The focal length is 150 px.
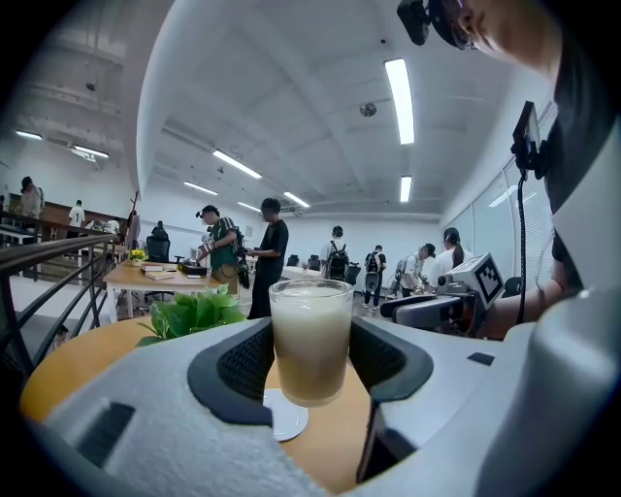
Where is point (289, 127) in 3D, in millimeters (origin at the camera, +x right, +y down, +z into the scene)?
(-434, -2498, 2569)

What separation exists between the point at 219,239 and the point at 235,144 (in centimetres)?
291.4

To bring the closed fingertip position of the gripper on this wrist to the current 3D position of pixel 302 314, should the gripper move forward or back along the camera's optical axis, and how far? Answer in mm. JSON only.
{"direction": "back", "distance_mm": 40}

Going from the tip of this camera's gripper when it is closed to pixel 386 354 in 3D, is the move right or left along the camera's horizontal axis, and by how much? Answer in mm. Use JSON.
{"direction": "right", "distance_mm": 26}

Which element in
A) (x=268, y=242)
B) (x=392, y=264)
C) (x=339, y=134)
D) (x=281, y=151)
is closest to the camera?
(x=268, y=242)

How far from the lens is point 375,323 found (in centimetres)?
7.5

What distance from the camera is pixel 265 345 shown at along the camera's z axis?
7.4 cm

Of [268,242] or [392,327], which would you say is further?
[268,242]

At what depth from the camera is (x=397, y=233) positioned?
4506 mm

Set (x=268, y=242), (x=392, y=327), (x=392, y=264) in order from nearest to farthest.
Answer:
(x=392, y=327)
(x=268, y=242)
(x=392, y=264)

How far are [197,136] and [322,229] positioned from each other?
503.1cm

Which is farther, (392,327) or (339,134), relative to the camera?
(339,134)

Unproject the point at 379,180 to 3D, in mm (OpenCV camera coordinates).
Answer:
(2128, -2034, 4021)

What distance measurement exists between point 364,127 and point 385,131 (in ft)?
1.451

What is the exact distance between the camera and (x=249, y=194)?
241.38 inches

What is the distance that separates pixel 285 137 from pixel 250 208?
14.106 feet

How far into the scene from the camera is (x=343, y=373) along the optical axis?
8.2 cm

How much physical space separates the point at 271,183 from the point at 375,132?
3836 mm

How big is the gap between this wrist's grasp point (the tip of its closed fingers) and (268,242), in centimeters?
180.5

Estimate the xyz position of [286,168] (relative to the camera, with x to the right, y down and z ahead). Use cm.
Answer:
(-70.8, -234.4, 406.8)

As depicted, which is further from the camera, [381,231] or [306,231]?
[306,231]

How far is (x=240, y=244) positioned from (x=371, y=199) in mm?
4511

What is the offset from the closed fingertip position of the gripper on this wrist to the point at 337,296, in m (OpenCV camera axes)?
(0.006, -0.028, -0.038)

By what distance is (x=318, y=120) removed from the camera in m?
2.360

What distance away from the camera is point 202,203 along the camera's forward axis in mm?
5206

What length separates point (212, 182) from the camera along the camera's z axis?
16.101 feet

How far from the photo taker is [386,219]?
4.736 m
